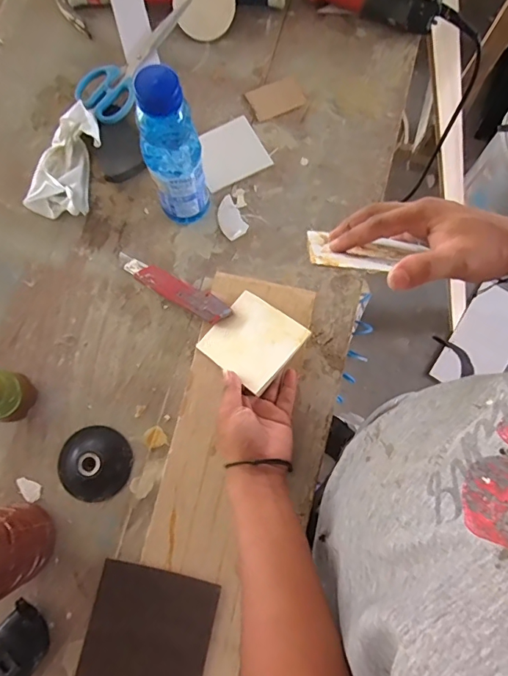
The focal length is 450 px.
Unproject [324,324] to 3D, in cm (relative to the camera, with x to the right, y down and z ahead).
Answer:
(8.7, -1.7, 56.4)

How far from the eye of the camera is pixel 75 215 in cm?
58.5

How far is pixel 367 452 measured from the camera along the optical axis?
0.396 metres

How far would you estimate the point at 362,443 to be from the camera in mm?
415

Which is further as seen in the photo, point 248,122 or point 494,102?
point 494,102

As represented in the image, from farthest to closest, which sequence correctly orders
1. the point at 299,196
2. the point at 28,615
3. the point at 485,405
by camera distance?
the point at 299,196
the point at 28,615
the point at 485,405

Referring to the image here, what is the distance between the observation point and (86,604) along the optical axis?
504 mm

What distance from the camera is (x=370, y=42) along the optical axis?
660 mm

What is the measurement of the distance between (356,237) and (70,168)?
1.427 feet

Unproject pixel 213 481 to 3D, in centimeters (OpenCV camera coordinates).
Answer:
(-4.6, 16.2, 51.2)

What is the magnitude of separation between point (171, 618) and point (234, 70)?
707 millimetres

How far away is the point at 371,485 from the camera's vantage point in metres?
0.354

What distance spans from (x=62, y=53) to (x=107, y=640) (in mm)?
751

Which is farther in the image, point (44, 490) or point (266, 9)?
point (266, 9)

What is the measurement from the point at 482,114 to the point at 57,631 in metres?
1.780

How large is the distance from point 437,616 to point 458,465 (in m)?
0.104

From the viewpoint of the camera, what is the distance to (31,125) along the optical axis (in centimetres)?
63.2

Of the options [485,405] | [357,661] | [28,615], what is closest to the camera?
[485,405]

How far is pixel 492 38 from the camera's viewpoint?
1066 millimetres

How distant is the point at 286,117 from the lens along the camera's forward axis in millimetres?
633

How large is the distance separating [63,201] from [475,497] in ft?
1.832

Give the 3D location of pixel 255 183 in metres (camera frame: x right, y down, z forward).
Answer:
(0.001, -0.207, 0.609)

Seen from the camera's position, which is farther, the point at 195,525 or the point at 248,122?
the point at 248,122
